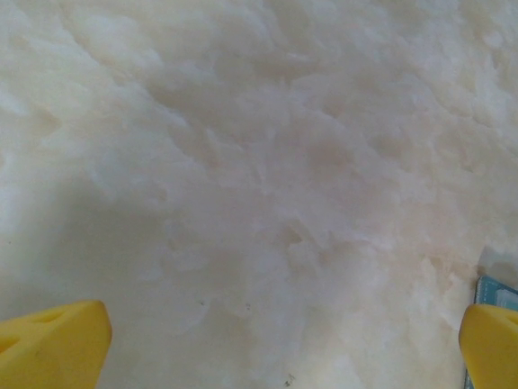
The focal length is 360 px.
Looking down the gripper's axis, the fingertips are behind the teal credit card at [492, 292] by 9.9 centimetres.
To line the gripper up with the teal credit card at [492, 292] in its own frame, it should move 12.8 centimetres to the right and 7.9 centimetres down.
